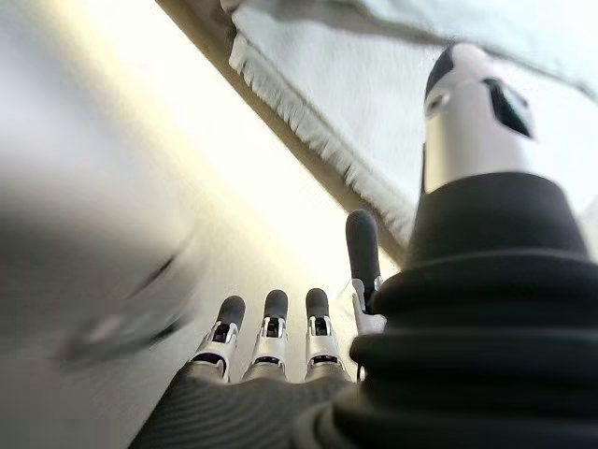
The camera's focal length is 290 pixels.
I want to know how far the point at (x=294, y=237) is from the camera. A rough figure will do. Looks like 59 cm.
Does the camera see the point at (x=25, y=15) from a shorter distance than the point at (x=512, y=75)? No
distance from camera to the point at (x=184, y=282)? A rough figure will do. About 53 cm from the camera.
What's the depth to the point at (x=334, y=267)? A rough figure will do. It's roughly 60 cm from the lens.
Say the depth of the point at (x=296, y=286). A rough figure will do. Approximately 58 cm.
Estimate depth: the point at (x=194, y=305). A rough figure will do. Estimated at 53 cm.
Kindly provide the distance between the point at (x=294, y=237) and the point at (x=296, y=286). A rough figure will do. ~10 cm
